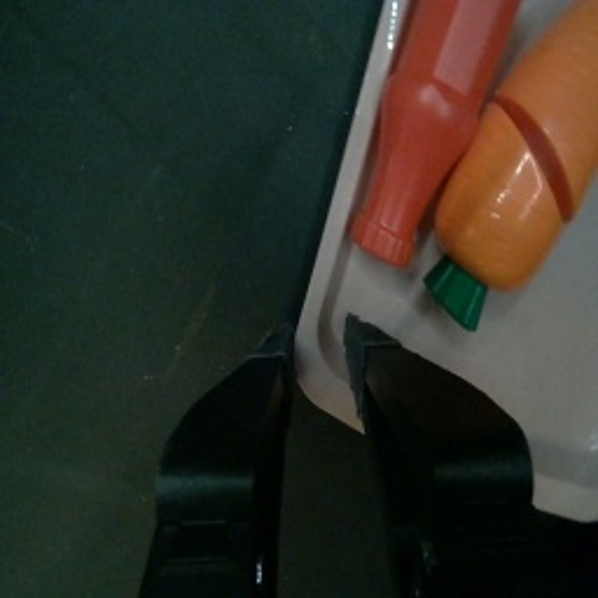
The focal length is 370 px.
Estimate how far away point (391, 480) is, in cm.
10.5
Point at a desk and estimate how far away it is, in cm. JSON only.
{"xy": [141, 211], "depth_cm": 13.9}
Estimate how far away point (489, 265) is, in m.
0.115
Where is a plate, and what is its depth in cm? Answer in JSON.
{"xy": [538, 374], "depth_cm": 14.4}
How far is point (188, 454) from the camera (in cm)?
7.3
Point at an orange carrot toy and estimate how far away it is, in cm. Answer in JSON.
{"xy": [526, 164], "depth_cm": 10.6}
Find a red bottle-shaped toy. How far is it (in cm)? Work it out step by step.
Pixel: (433, 117)
Opposite edges: (381, 107), (470, 138)
Size in the image = √((470 - 381)² + (138 - 107)²) = 94 px
True size ≈ 2.8 cm
Distance from the camera = focal length · true size / size in the image = 370 · 2.8 / 94 = 11.0 cm
